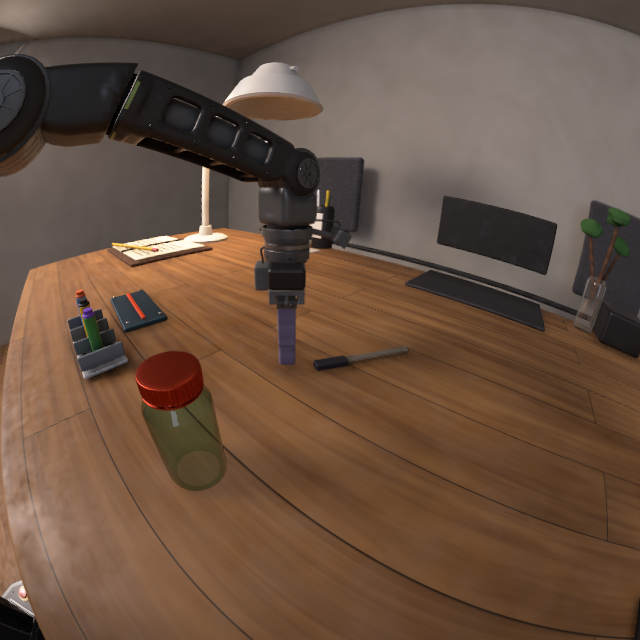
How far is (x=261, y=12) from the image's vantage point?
52.72 inches

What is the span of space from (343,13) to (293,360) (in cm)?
274.6

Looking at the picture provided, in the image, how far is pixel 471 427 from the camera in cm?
32.9

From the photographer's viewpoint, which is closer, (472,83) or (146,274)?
(146,274)

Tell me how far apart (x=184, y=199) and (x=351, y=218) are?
6.088ft

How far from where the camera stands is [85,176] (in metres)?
1.686

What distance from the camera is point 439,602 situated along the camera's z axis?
135 mm

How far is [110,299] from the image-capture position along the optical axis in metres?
0.603

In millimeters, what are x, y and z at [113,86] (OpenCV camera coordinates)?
(-163, -185, 128)

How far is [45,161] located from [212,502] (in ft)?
9.415

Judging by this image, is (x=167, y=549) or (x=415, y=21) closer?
(x=167, y=549)

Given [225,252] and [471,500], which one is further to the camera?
[225,252]

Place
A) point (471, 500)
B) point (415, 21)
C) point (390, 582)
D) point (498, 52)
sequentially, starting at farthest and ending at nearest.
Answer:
point (415, 21) > point (498, 52) > point (471, 500) > point (390, 582)

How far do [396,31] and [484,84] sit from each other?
0.832 metres

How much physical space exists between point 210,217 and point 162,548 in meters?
3.280

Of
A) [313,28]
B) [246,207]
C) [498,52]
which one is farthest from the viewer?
[246,207]

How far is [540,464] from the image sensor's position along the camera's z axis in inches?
10.08

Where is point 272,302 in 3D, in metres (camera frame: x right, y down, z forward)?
(-0.061, -0.022, 0.362)

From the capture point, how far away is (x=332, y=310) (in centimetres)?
65.0

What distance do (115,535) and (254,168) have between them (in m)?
0.391

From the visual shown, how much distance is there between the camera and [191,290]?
0.710m

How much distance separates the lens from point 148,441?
0.270 meters

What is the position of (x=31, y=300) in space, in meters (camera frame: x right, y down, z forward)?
(-0.926, -0.063, 0.581)
